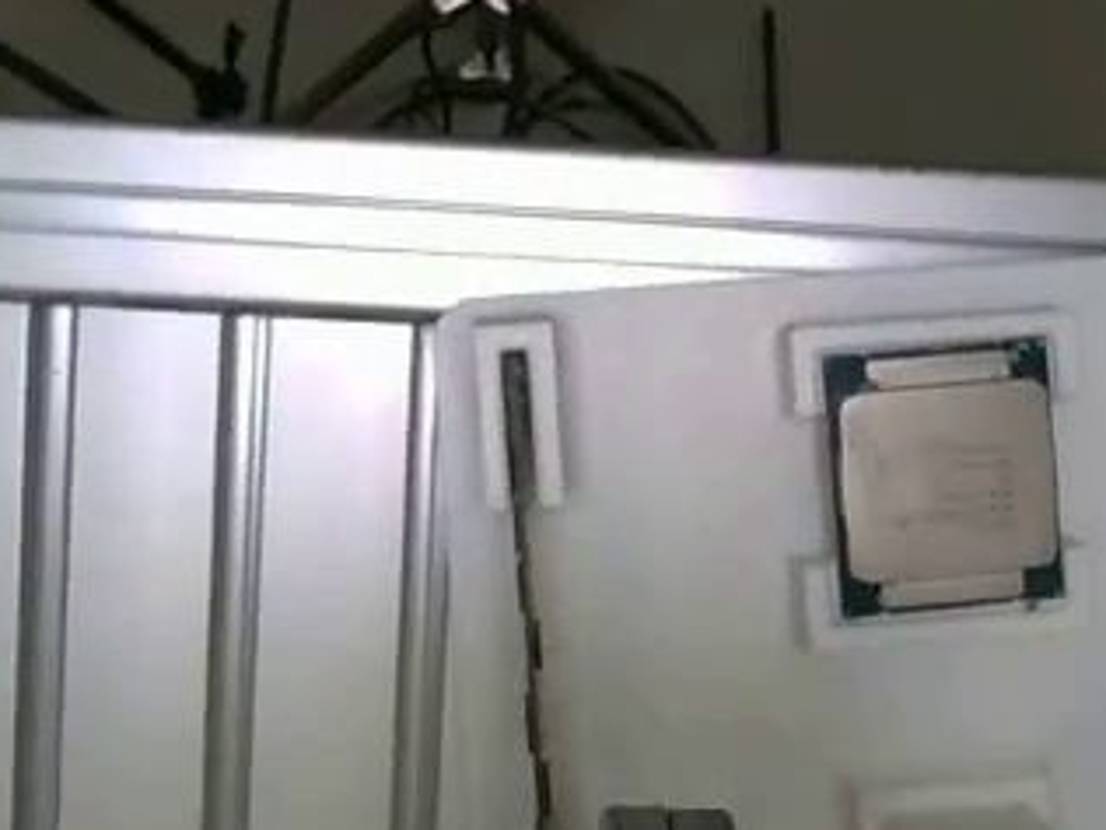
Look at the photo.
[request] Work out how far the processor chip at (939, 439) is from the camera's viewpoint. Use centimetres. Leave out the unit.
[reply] 26.8
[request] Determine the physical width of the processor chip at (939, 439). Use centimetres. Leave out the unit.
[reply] 4.3
